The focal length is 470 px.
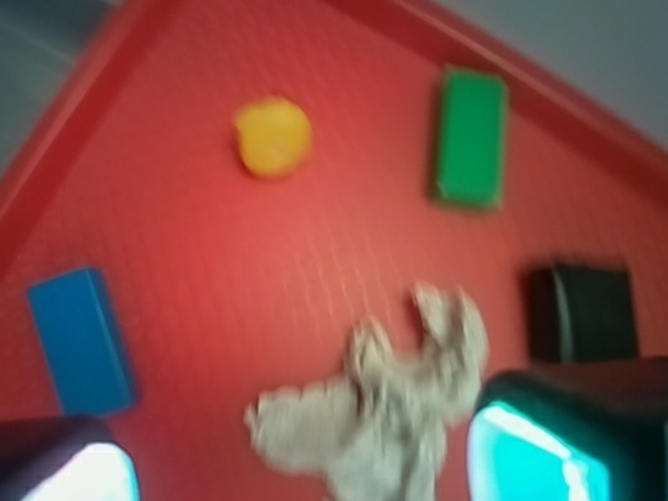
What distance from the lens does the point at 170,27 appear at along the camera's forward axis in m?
0.22

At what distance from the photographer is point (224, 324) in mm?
199

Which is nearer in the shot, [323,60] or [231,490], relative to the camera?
[231,490]

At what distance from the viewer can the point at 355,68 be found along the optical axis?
8.90 inches

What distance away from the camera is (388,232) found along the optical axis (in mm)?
215

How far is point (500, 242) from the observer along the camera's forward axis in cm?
22.2

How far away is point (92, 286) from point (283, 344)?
0.269 ft

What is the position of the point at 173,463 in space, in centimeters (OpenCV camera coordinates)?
(-6.7, 8.9, 18.6)

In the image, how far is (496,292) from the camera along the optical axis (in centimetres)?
21.7

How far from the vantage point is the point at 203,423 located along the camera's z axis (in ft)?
0.62

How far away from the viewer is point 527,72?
0.22 meters

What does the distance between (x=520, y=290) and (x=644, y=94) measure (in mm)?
134

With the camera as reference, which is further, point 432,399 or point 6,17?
point 6,17

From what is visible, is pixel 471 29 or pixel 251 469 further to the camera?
pixel 471 29

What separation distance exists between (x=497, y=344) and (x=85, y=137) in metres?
0.21

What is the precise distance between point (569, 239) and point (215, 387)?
0.18m

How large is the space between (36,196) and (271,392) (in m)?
0.13

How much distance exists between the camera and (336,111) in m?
0.22

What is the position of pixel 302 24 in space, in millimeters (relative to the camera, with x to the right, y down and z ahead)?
(-15, -108, 226)

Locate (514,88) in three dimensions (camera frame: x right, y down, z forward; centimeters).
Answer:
(8.6, -7.7, 22.7)

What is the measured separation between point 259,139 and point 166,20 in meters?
0.08
